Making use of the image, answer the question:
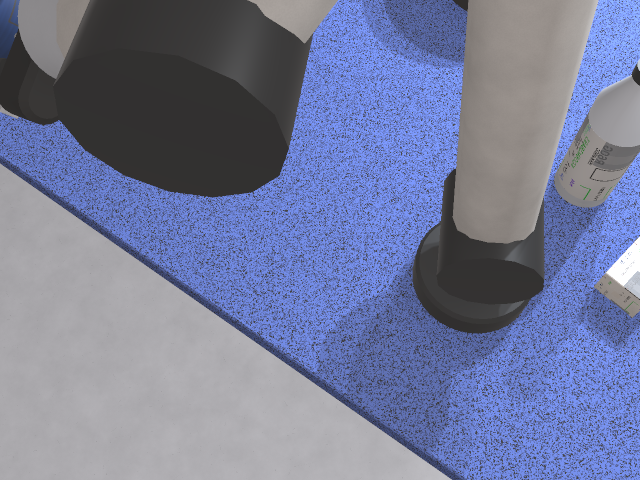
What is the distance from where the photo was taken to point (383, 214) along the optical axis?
0.796 meters

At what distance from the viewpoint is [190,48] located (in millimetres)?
247

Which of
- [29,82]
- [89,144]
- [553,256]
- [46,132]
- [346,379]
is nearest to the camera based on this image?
[89,144]

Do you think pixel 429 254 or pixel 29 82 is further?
pixel 429 254

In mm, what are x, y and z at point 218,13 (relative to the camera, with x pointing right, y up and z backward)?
(-38, 85, -259)

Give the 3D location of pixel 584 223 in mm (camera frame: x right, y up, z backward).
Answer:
(302, 19, -791)

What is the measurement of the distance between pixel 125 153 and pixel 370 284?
1.570ft

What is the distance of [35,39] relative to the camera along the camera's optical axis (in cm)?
36.3

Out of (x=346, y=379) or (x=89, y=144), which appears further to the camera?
(x=346, y=379)

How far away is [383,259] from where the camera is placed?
76.9 cm

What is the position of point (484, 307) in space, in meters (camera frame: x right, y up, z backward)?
(0.167, -0.069, -0.704)

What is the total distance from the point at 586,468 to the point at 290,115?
1.762ft

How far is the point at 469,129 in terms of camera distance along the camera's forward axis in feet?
1.637

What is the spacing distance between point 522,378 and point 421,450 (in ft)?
0.424

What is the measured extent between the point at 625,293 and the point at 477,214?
245mm

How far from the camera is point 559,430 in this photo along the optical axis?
680 millimetres

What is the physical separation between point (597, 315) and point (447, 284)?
197 millimetres

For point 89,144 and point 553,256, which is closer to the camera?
point 89,144

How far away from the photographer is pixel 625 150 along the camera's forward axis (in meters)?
0.701

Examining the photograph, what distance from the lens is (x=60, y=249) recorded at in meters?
1.640

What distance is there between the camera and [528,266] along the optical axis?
602mm

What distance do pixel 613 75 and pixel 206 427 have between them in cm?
102.2

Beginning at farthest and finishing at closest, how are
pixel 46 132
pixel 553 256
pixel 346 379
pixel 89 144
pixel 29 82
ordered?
pixel 46 132 > pixel 553 256 > pixel 346 379 > pixel 29 82 > pixel 89 144
